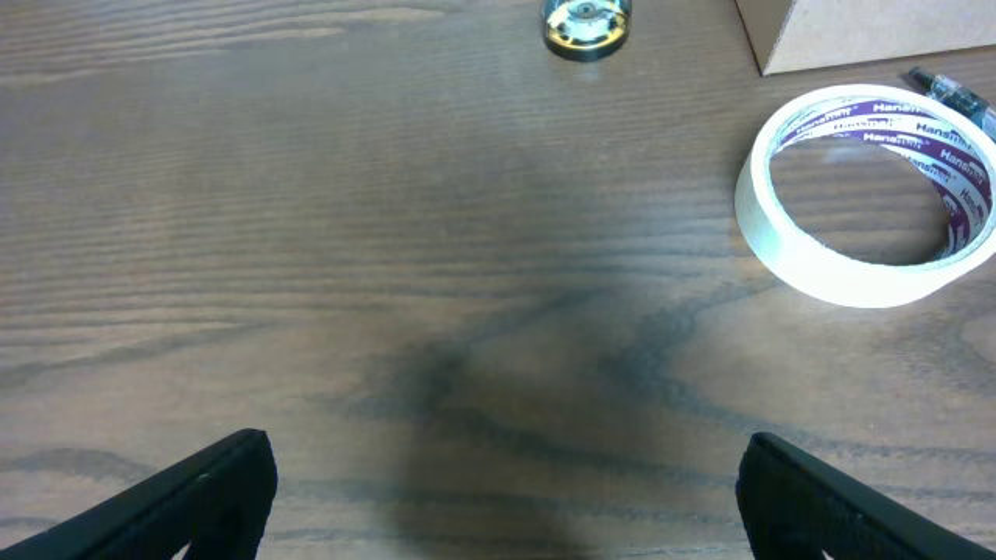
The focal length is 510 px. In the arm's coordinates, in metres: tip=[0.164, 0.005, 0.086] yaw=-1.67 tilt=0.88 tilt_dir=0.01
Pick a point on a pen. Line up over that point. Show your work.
Pen: pixel (953, 92)
Going straight down, the gripper lands at: (534, 481)
Gap right in the picture ≈ 0.186 m
Gap up in the picture ≈ 0.156 m
Picture right, in the arm's axes = (cos(yaw), sin(yaw)) = (cos(-1.67), sin(-1.67)) = (-0.099, -0.995)
Picture up, in the arm's axes = (-sin(yaw), cos(yaw)) = (0.995, -0.099)
Move = gap right × picture right + gap up × picture up = 0.186 × (-0.099, -0.995) + 0.156 × (0.995, -0.099) = (0.137, -0.201) m
Goal = tip + move = (0.164, 0.005) + (0.137, -0.201) = (0.301, -0.196) m
Distance to move = √(0.137² + (-0.201)²) = 0.243 m
Lined up to begin with (within 0.02 m)? 0.243 ≥ 0.02, so no
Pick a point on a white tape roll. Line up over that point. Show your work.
White tape roll: pixel (883, 115)
Going straight down, the gripper lands at: (534, 481)
Gap right in the picture ≈ 0.150 m
Gap up in the picture ≈ 0.140 m
Picture right, in the arm's axes = (cos(yaw), sin(yaw)) = (cos(-1.67), sin(-1.67)) = (-0.099, -0.995)
Picture up, in the arm's axes = (-sin(yaw), cos(yaw)) = (0.995, -0.099)
Move = gap right × picture right + gap up × picture up = 0.150 × (-0.099, -0.995) + 0.140 × (0.995, -0.099) = (0.124, -0.163) m
Goal = tip + move = (0.164, 0.005) + (0.124, -0.163) = (0.288, -0.158) m
Distance to move = √(0.124² + (-0.163)²) = 0.205 m
Lined up to begin with (within 0.02 m)? 0.205 ≥ 0.02, so no
